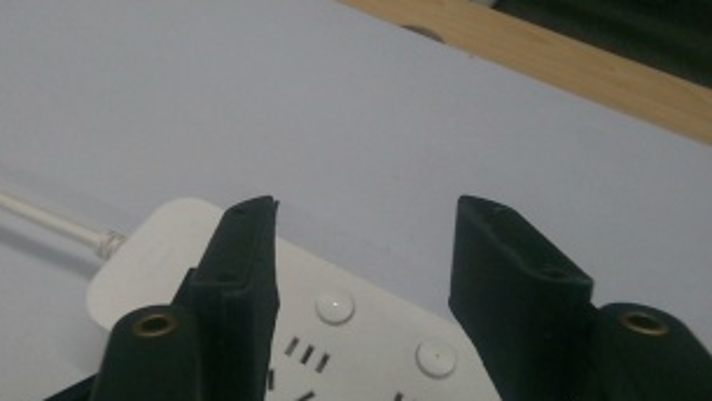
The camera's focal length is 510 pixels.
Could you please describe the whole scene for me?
A white power strip with round buttons and socket slots lies on a pale surface, with its cord running off to the left. Two dark gripper fingers reach in from the bottom of the view, one on each side. A wood-toned edge and a dark area can be seen at the upper right.

So how far away from us is the sockets at <358, 343> in this picture in mm? Just the number.
188

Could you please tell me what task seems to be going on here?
Possibly operating a power strip.

Please compute the straight-line distance between the sockets at <358, 343> and point <636, 287>. I need it in mm. Just the number.
154

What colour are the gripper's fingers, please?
The gripper's fingers are a very dark, nearly black colour.

